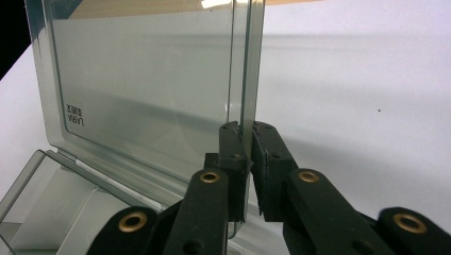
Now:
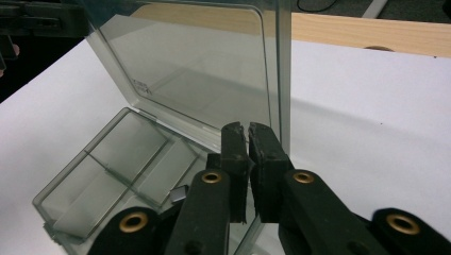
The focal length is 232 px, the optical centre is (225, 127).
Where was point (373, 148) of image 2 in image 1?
[370, 152]
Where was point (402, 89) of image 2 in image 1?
[402, 50]
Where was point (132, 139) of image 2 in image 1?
[43, 197]
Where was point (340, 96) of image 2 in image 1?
[314, 76]
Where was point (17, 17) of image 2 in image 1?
out of view
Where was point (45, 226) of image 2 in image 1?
out of view
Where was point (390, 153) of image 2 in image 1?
[397, 157]
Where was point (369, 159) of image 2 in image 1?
[366, 172]
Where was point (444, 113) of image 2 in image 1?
out of view
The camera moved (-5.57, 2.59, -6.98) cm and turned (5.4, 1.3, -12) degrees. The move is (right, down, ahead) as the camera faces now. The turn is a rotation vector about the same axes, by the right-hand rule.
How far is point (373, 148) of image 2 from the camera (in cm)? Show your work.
In image 1: (370, 152)
Lens distortion: small
Without the rotation = (370, 152) rotated by (-5.4, -1.3, 12) degrees = (355, 203)
Shift in y = 203 - 148 = 55 px
Pixels from centre = 203 - 127 = 76 px
Depth = (focal length · move down - pixels from centre · move ahead) / shift = (232 · 2.59 - 76 · (-6.98)) / 55 = (600.88 - (-530.48)) / 55 = 1131.36 / 55 = 20.6 cm
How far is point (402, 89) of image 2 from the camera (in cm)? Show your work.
In image 1: (402, 50)
Lens distortion: small
Without the rotation = (402, 50) rotated by (-5.4, -1.3, 12) degrees = (400, 111)
Shift in y = 111 - 89 = 22 px
Pixels from centre = 111 - 127 = -16 px
Depth = (focal length · move down - pixels from centre · move ahead) / shift = (232 · 2.59 - (-16) · (-6.98)) / 22 = (600.88 - 111.68) / 22 = 489.2 / 22 = 22.2 cm
